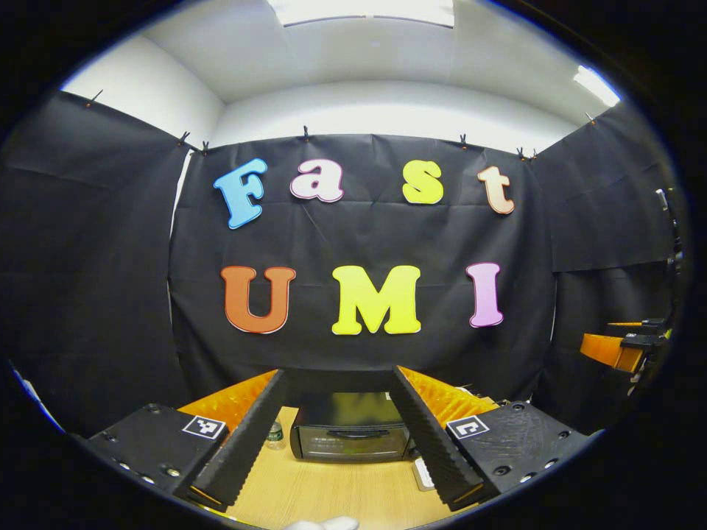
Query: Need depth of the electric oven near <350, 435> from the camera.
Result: 14.6 in.
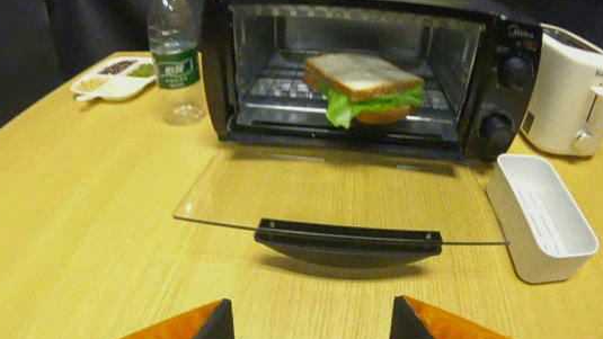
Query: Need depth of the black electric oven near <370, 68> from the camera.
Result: 15.1 in.
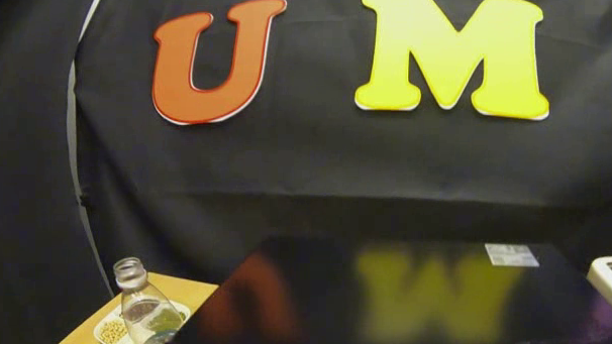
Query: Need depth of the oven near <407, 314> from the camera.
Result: 6.6 in.
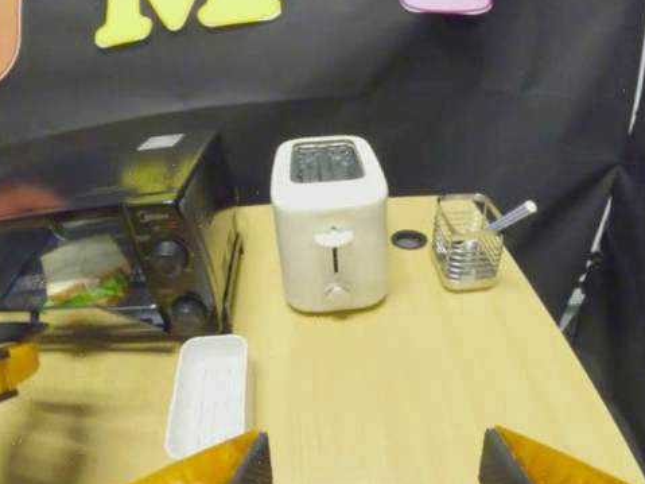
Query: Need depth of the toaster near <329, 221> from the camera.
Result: 17.4 in.
